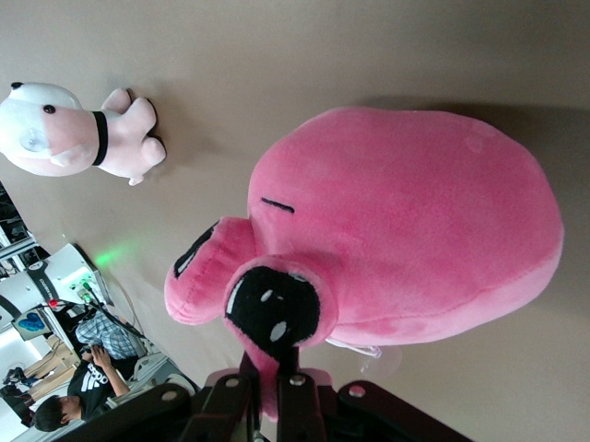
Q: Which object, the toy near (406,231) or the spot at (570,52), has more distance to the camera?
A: The spot at (570,52).
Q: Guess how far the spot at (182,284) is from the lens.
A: 16.2cm.
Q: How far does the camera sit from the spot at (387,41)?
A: 25.9cm.
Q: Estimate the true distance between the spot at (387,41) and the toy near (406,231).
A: 16.7cm.
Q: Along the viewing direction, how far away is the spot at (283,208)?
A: 17.4cm.
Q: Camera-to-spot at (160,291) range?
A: 82.6cm.
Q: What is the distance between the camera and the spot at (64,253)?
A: 110.1cm.
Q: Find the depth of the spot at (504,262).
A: 16.3cm.
